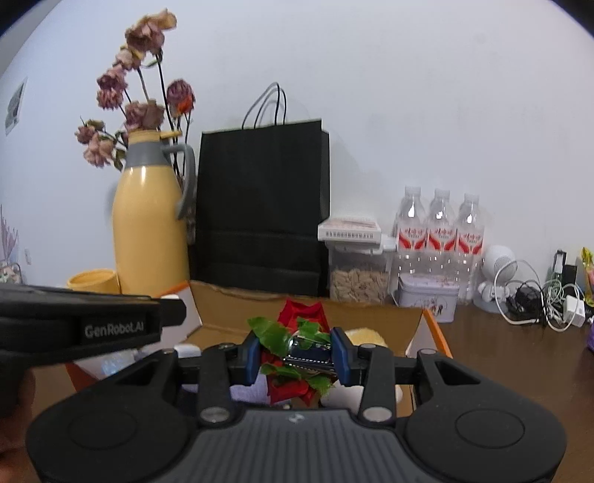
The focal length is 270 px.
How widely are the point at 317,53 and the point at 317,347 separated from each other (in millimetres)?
627

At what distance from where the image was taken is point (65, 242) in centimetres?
84.2

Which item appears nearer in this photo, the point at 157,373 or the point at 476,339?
the point at 157,373

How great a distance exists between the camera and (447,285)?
419 mm

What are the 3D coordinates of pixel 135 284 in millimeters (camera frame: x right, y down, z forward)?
(-269, 27, 404)

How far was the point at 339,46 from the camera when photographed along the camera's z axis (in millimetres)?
464

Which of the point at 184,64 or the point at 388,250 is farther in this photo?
the point at 184,64

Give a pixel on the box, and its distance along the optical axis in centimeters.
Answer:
(247, 304), 36.7 centimeters

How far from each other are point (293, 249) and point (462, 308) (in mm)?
357

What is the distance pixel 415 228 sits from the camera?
1.595ft

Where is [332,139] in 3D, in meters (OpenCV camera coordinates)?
(0.075, -0.268, 0.529)

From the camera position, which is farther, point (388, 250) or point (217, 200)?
point (217, 200)

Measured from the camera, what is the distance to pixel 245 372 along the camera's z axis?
9.2 centimetres

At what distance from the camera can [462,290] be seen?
0.492 metres

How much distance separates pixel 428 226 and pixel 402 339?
0.264 m

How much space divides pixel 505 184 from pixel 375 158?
30.1 cm

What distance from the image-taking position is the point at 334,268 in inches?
18.33

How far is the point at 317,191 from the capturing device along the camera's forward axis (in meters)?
0.444
